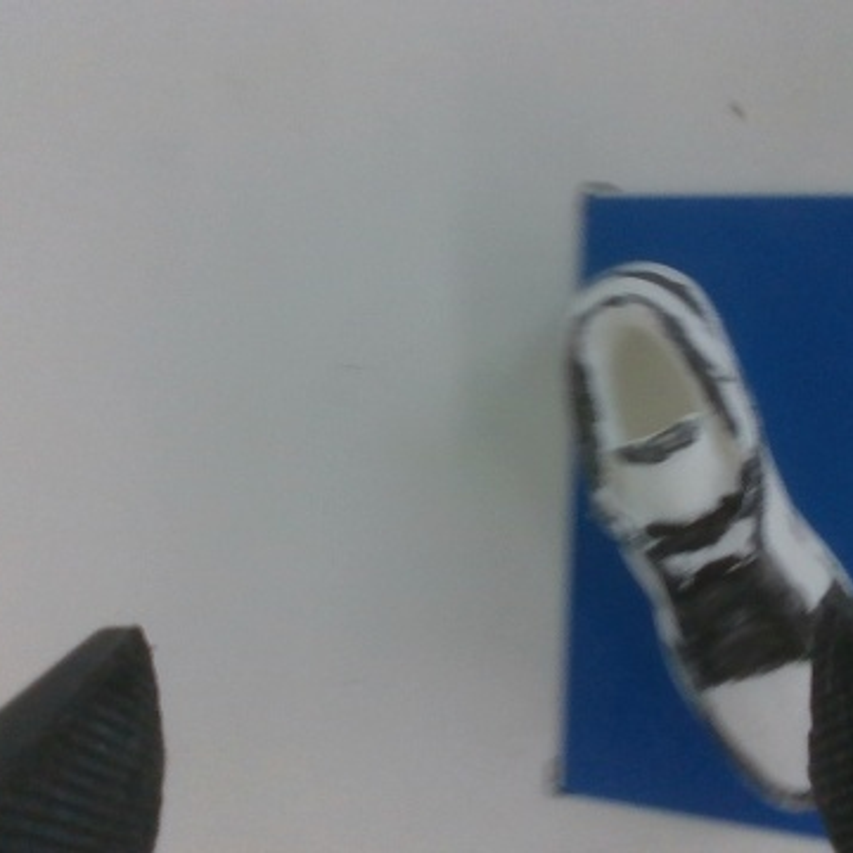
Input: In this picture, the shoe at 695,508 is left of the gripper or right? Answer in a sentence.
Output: To center on the shoe at 695,508, the arm must translate right.
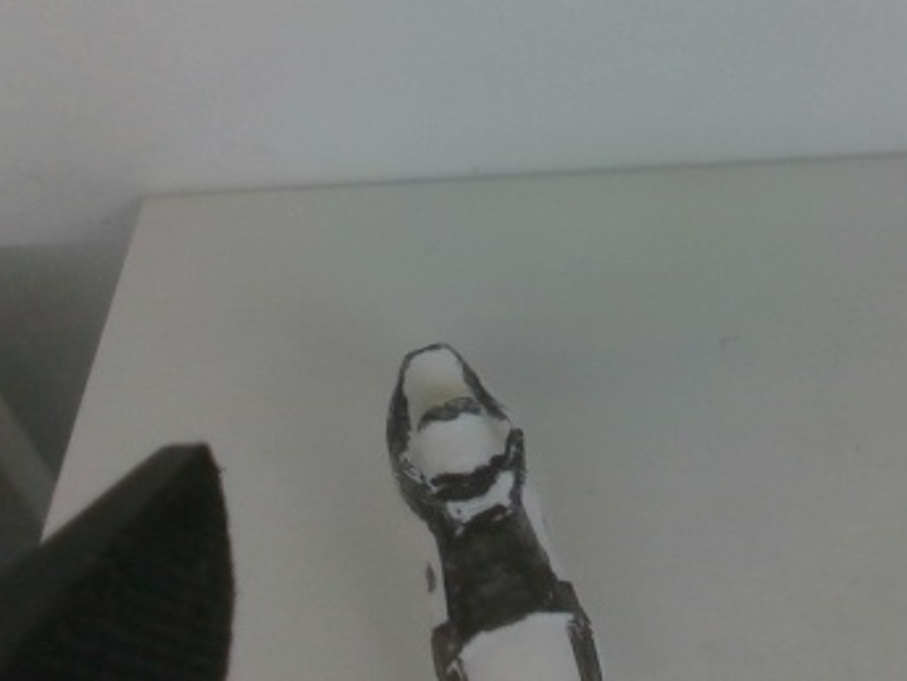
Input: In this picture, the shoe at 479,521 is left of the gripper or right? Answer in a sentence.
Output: To center on the shoe at 479,521, the arm must translate left.
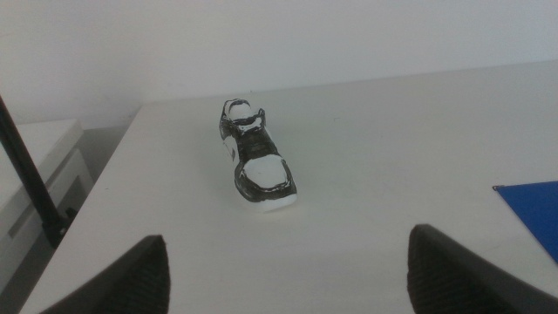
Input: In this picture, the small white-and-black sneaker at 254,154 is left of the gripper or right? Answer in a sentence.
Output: To center on the small white-and-black sneaker at 254,154, the arm must translate left.
